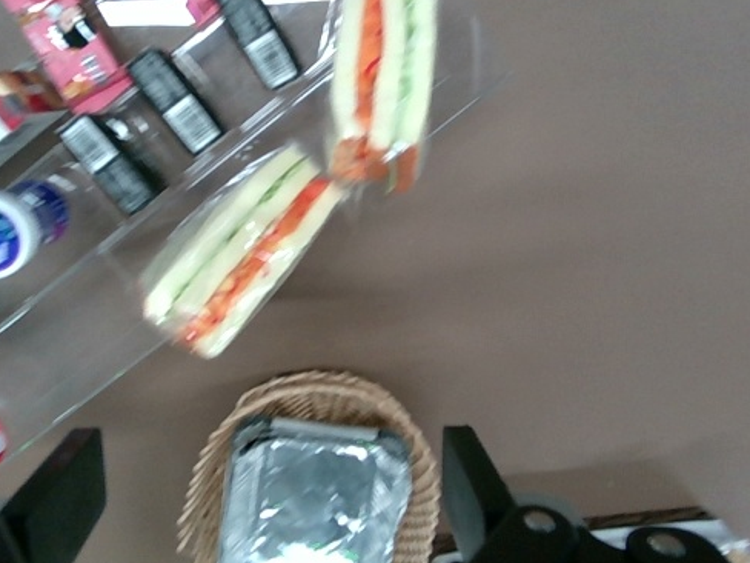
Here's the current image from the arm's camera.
Would telling the robot to swing its gripper rightward in the camera frame send it away from it or toward it, with respect to the sandwich?
Answer: toward it
If I crop the image to keep only what lies right of the gripper, will the sandwich still be in the crop?
Answer: yes
